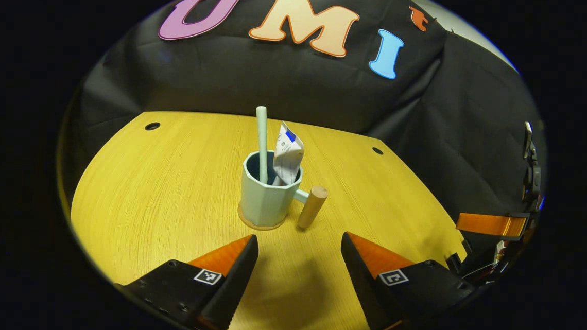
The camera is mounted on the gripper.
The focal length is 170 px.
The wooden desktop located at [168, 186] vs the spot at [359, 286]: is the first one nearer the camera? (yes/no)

No.

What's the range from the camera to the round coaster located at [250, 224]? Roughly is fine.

9 inches.

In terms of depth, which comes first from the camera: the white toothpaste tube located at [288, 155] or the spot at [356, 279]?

The spot at [356, 279].

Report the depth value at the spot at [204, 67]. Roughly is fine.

15 inches.

